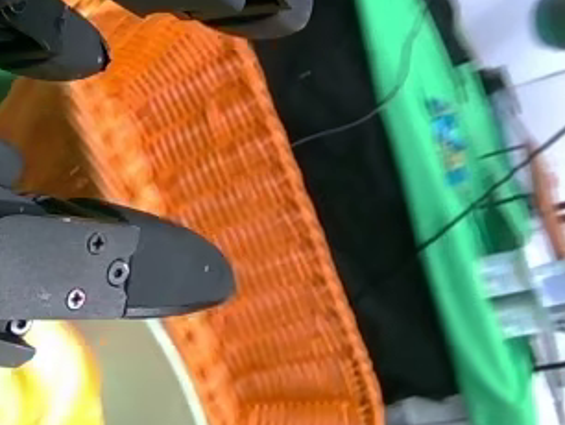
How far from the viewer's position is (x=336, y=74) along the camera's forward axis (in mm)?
842

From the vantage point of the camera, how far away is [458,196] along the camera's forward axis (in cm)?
91.6

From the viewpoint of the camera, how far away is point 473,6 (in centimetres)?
176.4

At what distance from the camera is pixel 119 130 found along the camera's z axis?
421 millimetres

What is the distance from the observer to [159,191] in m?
0.442

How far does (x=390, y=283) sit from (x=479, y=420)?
202 mm

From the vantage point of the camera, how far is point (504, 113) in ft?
5.014

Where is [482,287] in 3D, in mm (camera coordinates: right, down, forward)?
(239, 88, 936)

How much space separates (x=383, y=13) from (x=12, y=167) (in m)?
0.800

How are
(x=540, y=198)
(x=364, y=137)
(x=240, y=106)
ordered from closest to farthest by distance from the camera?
(x=240, y=106), (x=364, y=137), (x=540, y=198)

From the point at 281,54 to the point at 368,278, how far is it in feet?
0.961

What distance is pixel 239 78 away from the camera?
43.2 centimetres

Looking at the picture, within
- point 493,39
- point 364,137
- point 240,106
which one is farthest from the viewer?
point 493,39

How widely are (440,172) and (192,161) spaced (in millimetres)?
498

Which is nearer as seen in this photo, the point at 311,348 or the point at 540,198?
the point at 311,348

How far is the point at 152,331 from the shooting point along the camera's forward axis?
0.816ft

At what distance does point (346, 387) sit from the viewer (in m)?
0.470

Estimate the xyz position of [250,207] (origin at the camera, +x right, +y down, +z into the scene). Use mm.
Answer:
(-20, -3, 449)

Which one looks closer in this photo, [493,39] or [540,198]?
[540,198]

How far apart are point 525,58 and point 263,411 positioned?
1560mm

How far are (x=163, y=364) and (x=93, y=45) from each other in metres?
0.137

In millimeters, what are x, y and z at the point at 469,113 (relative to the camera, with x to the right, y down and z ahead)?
(296, -160, 1206)

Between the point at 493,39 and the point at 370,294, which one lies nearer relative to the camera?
the point at 370,294
